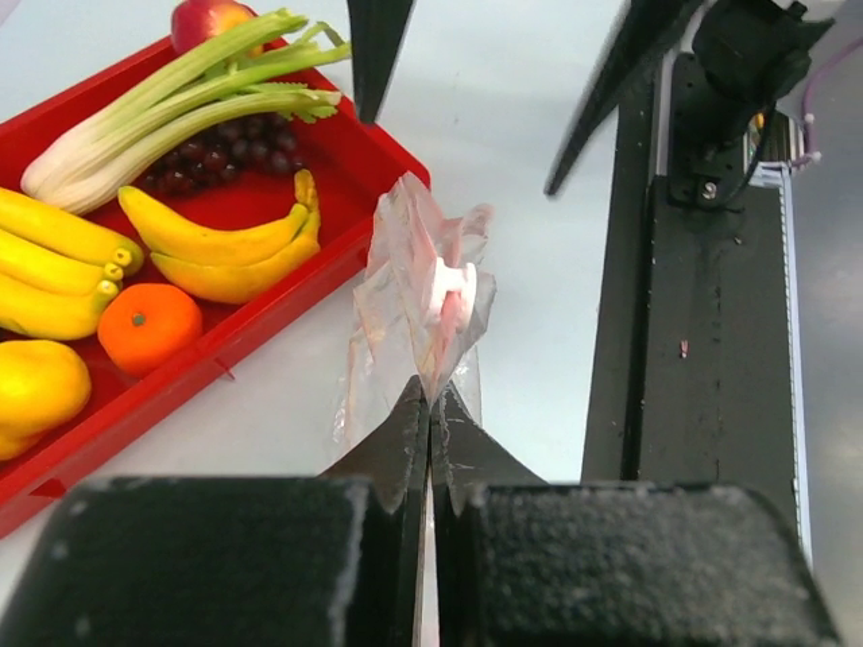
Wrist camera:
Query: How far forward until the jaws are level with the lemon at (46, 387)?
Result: roughly 0.124 metres
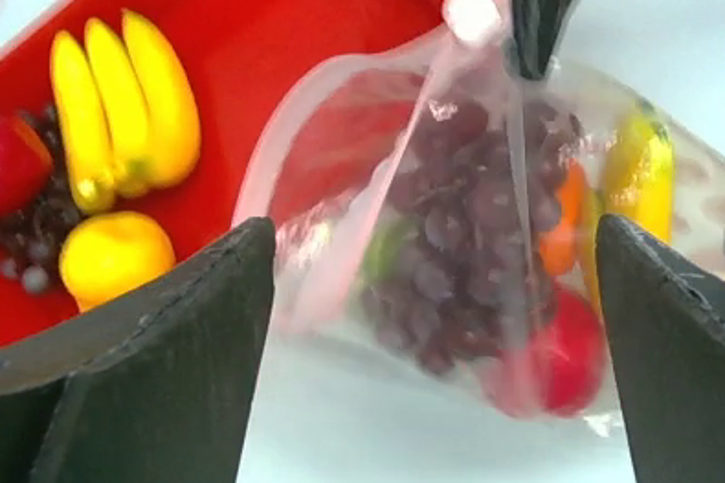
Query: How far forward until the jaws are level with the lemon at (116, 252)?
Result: roughly 0.187 metres
